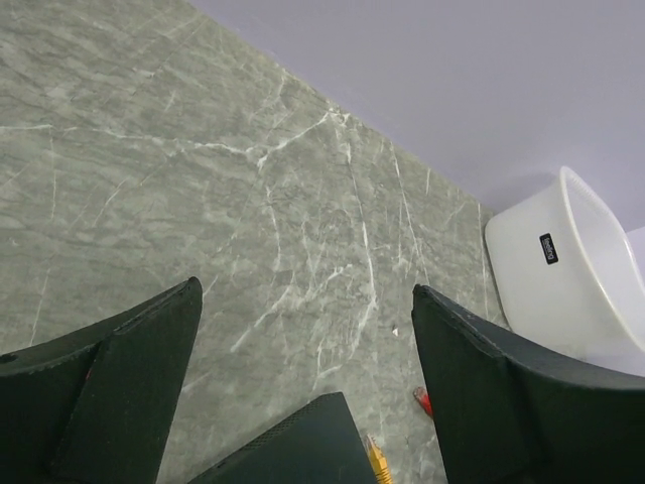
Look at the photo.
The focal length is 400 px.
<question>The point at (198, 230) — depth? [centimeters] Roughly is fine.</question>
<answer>31cm</answer>
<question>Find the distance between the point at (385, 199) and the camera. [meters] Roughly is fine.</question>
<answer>0.50m</answer>
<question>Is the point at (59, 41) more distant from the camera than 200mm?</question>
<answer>Yes</answer>
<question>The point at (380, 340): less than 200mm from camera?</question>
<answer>No</answer>
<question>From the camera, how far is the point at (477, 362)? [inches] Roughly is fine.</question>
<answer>4in</answer>
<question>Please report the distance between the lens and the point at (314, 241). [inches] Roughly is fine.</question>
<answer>15in</answer>
